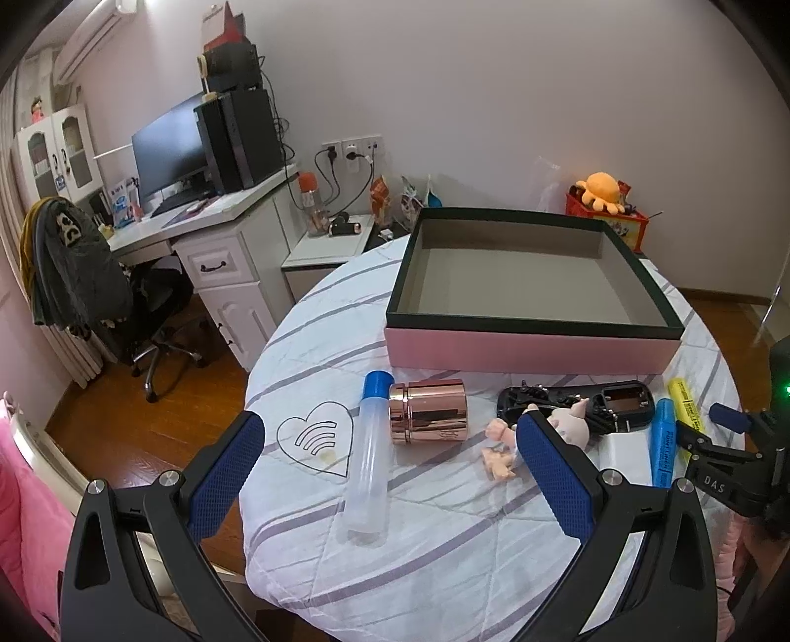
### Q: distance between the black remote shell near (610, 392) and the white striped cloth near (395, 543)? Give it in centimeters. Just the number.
20.4

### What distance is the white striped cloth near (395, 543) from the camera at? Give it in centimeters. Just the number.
15.5

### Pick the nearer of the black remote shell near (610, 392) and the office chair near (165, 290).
black remote shell

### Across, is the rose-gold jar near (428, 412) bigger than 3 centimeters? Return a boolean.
True

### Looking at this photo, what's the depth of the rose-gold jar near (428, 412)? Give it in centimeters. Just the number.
19.3

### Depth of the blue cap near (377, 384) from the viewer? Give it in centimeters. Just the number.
23.4

